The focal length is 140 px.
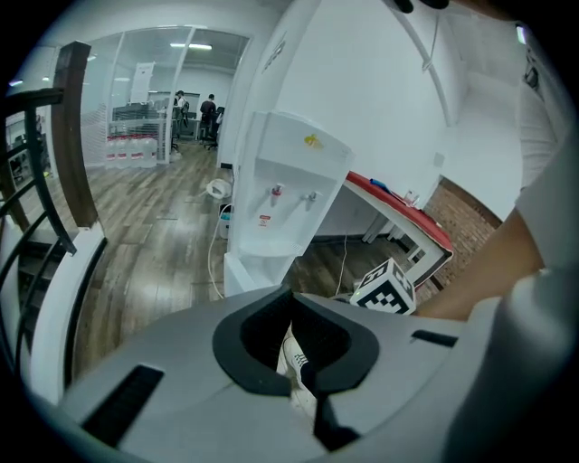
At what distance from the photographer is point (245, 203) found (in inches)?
13.47

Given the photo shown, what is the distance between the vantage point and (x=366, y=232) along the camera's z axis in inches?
66.33

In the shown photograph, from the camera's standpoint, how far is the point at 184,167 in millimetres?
1813

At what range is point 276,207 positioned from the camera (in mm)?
408

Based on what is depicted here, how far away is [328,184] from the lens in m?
0.383

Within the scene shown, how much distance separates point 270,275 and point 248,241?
0.419 metres

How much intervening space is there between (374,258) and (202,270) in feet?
5.849

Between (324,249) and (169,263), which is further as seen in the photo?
(324,249)

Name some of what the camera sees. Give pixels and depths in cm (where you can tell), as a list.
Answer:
- white water dispenser (285, 194)
- red-topped table (398, 203): 48.6 cm

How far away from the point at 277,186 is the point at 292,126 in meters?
0.139

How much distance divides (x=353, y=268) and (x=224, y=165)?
2.646m

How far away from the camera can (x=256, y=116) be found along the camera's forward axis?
215mm

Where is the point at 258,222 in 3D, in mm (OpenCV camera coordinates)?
(-100, -20, 422)

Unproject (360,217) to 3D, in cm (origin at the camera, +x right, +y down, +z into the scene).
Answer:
(78.3, -12.1, 141.4)

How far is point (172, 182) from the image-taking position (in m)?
1.386

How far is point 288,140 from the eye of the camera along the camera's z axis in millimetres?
264

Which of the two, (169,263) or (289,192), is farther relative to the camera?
(169,263)

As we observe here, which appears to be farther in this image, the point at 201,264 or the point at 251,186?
the point at 201,264
